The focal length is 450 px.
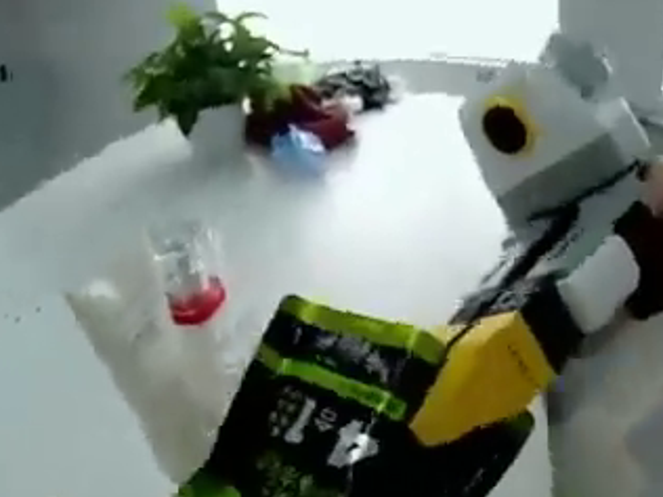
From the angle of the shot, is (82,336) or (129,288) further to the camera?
(82,336)

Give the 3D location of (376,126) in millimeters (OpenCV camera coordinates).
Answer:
(124, -341, 1202)

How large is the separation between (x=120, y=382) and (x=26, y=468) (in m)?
0.204

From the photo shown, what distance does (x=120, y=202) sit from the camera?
2.677 ft

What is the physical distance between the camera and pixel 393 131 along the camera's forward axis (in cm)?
114.2

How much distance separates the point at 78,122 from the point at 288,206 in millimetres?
2397

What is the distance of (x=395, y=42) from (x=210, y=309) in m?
2.175

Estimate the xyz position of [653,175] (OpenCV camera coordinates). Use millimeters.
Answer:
(147, -42, 165)

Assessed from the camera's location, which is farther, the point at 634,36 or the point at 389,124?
the point at 634,36

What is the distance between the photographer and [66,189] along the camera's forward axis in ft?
3.212

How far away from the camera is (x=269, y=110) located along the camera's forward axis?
3.276ft

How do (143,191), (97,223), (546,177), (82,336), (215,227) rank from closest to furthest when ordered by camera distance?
(546,177) < (82,336) < (215,227) < (97,223) < (143,191)

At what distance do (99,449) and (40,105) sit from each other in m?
2.890

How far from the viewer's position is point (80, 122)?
2.408 meters

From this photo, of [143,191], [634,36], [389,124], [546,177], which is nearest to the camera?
[546,177]

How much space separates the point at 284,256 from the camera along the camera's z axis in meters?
0.554

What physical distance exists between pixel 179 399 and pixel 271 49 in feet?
2.996

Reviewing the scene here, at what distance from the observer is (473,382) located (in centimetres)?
11.2

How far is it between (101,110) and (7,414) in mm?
2527

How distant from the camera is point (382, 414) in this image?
0.112m

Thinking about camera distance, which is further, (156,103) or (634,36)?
(634,36)

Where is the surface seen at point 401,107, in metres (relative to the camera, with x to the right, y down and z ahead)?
(0.239, -0.491, 1.472)

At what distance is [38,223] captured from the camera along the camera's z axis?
0.789 meters
